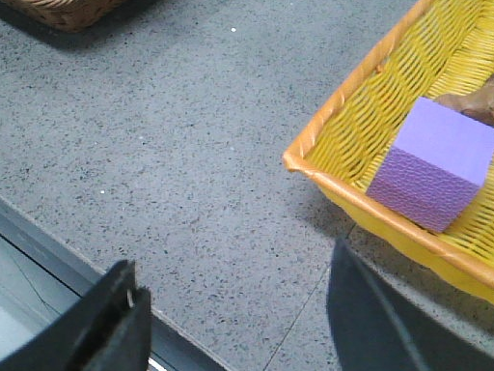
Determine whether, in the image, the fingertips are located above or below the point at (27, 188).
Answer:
below
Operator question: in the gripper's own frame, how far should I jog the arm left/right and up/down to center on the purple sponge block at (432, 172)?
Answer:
right by 13.0 cm, down by 4.5 cm
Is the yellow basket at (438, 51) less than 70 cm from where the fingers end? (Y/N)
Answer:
Y
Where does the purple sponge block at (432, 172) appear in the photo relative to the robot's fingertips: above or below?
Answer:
above
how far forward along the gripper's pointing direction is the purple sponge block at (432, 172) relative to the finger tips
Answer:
19.2 cm
